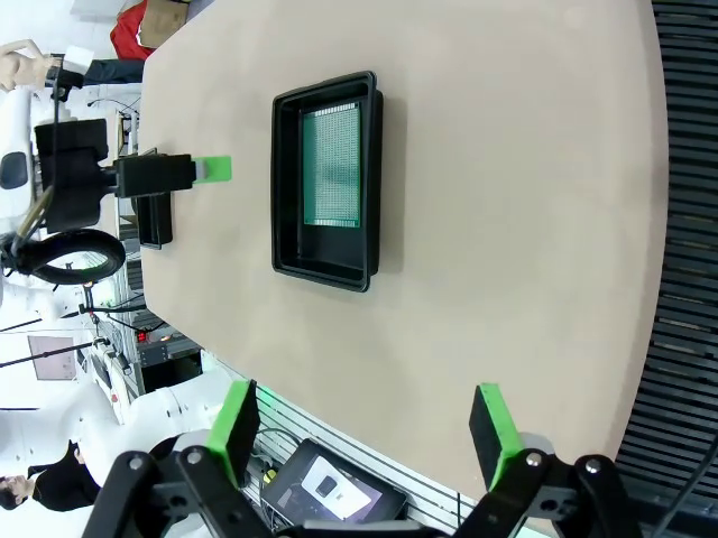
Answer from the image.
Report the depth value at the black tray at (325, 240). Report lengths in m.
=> 0.412 m
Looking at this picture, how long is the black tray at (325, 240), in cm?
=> 19.2 cm
